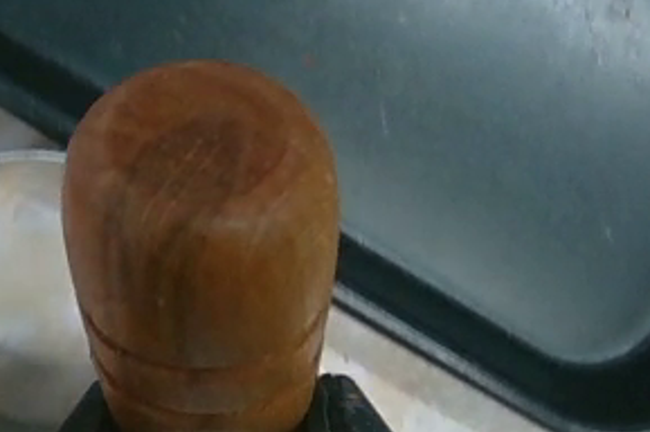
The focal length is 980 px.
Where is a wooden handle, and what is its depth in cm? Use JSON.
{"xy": [201, 172], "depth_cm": 8.9}
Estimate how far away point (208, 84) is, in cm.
9.4
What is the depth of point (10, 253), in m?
0.236
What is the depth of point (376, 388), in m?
0.247
